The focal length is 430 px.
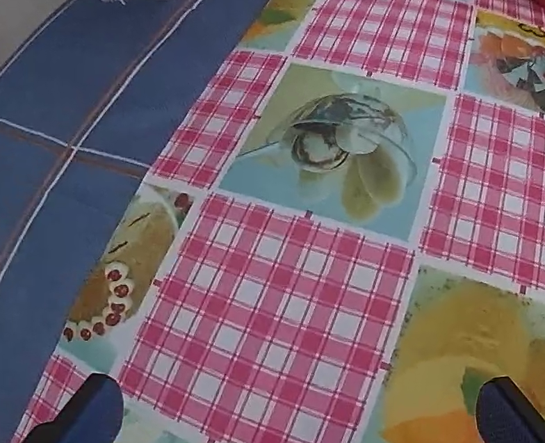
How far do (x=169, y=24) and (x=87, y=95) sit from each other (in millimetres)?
101

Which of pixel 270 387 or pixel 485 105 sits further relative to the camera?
pixel 485 105

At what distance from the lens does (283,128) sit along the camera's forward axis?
10.70 inches

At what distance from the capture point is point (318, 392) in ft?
0.623

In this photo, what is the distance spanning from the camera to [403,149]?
0.820 ft

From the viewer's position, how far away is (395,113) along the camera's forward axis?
10.40 inches

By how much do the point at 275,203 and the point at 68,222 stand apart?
0.462ft

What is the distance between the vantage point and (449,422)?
0.564ft

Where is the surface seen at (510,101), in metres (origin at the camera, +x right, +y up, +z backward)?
(0.163, 0.086, -0.255)

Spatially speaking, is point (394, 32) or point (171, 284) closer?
point (171, 284)

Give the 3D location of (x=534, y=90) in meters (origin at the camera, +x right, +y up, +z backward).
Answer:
(0.186, 0.098, -0.256)

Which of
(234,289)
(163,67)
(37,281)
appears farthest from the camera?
(163,67)

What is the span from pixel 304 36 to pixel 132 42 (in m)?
0.162

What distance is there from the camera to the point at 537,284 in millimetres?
196

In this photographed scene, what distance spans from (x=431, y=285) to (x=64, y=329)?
0.208 meters

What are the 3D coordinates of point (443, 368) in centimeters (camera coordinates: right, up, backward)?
(8.2, -7.0, -18.5)

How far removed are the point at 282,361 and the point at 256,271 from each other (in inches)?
1.99

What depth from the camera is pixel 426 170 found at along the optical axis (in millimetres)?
240

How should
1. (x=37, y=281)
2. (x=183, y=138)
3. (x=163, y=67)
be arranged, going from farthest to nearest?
(x=163, y=67), (x=183, y=138), (x=37, y=281)

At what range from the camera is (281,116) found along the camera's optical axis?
0.277 meters

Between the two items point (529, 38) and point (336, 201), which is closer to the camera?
point (336, 201)

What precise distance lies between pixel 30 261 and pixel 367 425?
0.231 metres

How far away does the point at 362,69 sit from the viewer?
0.287 m
